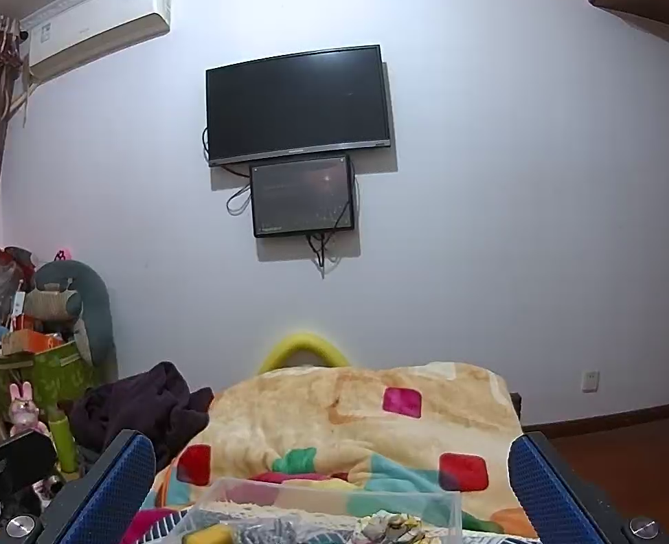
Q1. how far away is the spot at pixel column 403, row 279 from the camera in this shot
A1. Around 1.66 m.

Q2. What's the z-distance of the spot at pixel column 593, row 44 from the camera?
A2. Around 1.49 m.

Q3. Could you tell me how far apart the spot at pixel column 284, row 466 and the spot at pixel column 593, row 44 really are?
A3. Around 2.07 m.

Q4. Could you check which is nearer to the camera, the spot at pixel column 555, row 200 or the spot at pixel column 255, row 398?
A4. The spot at pixel column 255, row 398.

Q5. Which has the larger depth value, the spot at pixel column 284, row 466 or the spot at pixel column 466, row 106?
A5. The spot at pixel column 466, row 106.

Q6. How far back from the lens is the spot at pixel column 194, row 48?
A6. Around 1.67 m.

